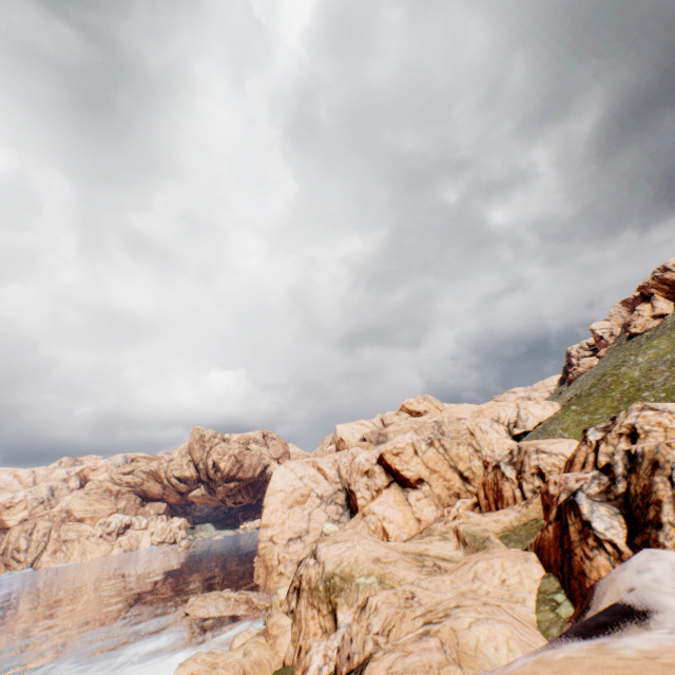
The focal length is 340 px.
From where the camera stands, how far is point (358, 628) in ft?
54.7

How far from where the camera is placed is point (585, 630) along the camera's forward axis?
364cm

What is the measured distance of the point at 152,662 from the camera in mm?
33062

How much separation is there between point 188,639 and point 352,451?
42380 millimetres

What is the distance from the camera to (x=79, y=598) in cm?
6444

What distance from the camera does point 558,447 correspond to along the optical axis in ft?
129

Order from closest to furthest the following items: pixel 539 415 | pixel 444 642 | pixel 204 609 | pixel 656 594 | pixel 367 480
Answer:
pixel 656 594 < pixel 444 642 < pixel 204 609 < pixel 367 480 < pixel 539 415

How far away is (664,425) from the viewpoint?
23484 mm

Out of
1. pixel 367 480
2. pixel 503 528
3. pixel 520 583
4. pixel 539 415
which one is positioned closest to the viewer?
pixel 520 583

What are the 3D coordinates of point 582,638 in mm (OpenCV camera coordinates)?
(2564, 3149, 3529)

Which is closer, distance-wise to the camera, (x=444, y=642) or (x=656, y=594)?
(x=656, y=594)

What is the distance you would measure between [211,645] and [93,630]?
2305 centimetres

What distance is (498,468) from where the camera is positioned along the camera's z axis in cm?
4369

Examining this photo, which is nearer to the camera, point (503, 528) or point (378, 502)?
point (503, 528)

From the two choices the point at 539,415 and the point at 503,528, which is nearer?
the point at 503,528

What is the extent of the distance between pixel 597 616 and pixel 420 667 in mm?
11458

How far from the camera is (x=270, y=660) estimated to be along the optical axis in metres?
24.3

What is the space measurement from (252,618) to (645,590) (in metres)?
50.3

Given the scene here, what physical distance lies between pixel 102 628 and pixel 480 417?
74846 mm

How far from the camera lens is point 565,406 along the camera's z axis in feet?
226

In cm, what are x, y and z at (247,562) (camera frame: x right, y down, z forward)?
(-2036, 5083, 7619)

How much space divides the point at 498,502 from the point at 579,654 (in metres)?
46.2

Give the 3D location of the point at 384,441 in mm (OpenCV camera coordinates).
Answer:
(10482, 23201, 75375)
